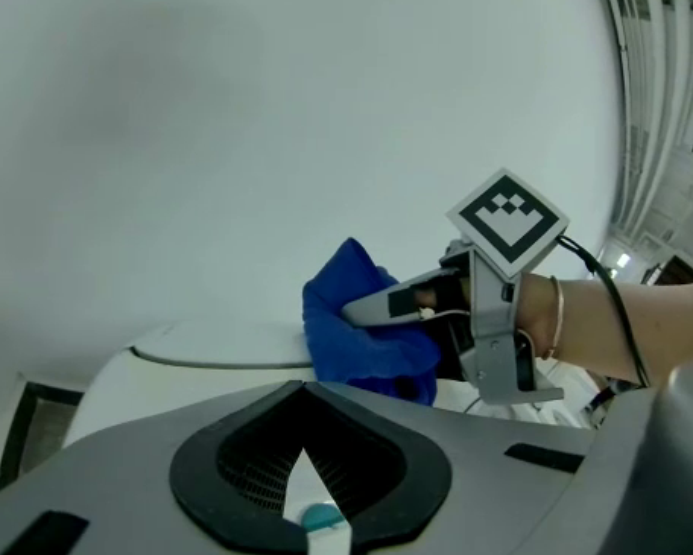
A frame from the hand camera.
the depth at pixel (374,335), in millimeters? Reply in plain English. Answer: Measured from the camera, pixel (374,335) is 194 mm away.
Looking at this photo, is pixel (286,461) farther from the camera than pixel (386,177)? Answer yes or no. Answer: no
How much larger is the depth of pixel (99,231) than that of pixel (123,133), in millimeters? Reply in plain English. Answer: The extra depth of pixel (99,231) over pixel (123,133) is 42 mm.
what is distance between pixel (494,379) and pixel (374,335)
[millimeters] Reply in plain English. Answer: Pixel (374,335) lies at a distance from pixel (494,379) of about 98 mm.
